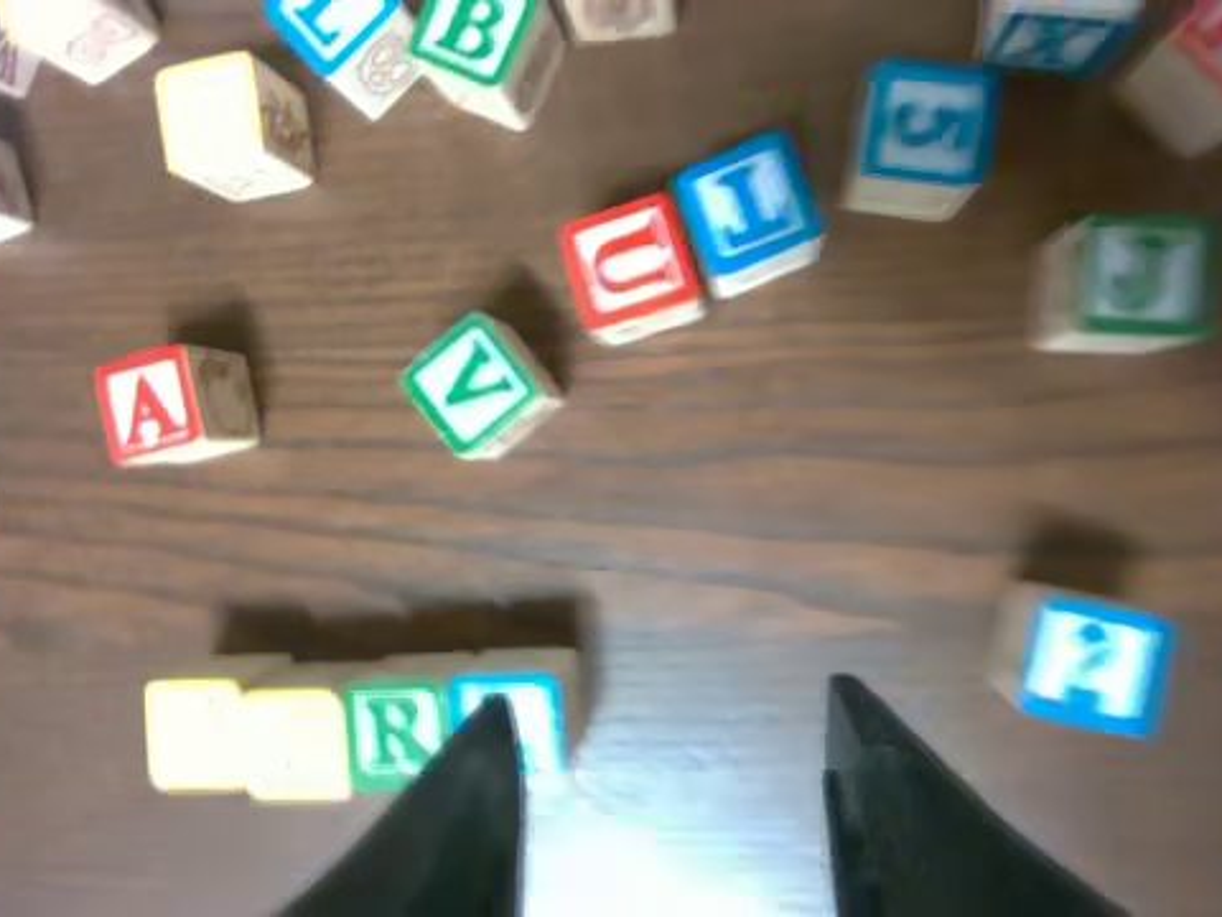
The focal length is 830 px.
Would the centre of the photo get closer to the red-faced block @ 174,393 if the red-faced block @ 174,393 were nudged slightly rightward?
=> yes
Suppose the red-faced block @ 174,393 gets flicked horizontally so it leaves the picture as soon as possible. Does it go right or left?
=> left
